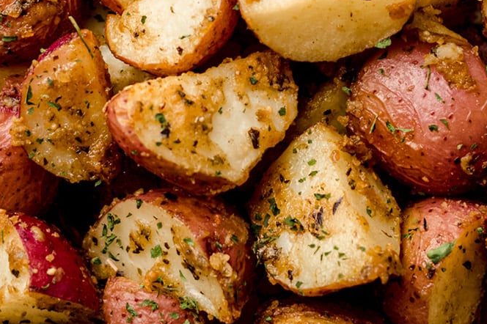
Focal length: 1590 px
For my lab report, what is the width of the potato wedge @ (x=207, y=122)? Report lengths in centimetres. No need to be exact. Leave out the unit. 3
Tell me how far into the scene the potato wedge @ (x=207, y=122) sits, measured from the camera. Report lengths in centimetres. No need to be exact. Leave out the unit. 38
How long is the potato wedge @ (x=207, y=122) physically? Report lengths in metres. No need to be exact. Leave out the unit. 0.04
